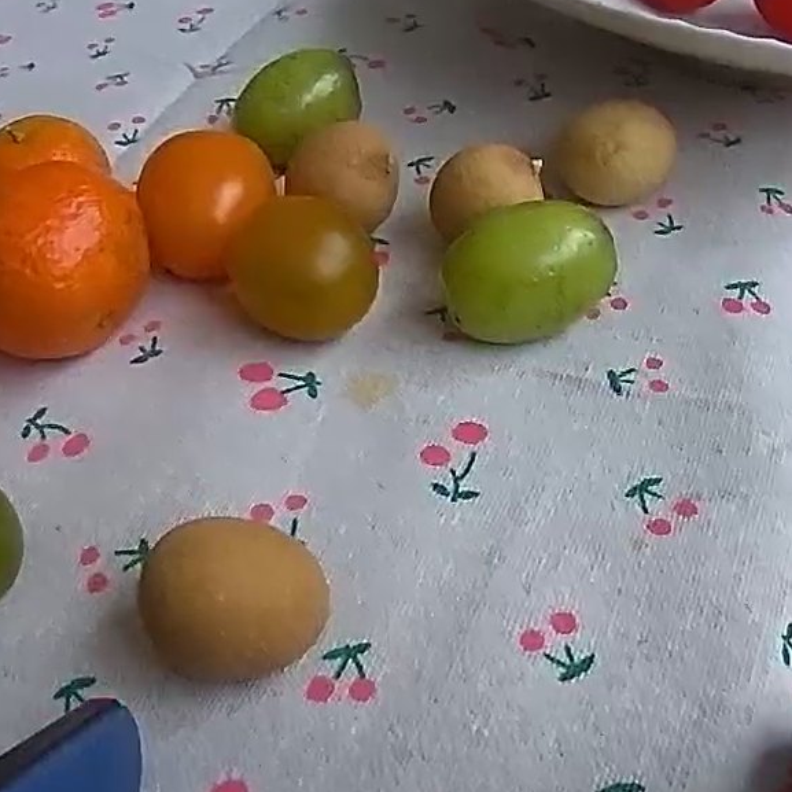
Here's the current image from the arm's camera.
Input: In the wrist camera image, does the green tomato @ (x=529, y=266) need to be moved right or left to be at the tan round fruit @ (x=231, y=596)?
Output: Left
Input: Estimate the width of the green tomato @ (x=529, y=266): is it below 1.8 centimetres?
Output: No
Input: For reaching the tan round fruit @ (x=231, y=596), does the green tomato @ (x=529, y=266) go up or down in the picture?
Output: Down
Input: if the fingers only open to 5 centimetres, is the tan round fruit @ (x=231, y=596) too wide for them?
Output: No
